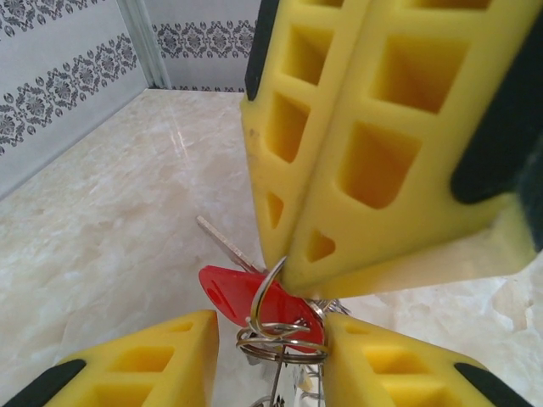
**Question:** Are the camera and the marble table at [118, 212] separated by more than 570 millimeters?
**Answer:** Nope.

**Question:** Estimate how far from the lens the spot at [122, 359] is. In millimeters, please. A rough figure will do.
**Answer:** About 68 millimeters.

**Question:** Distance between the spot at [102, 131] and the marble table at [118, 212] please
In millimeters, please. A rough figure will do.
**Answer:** About 244 millimeters.

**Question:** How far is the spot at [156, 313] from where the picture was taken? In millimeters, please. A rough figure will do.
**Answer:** About 311 millimeters.

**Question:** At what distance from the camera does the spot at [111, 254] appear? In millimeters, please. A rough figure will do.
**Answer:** About 373 millimeters.

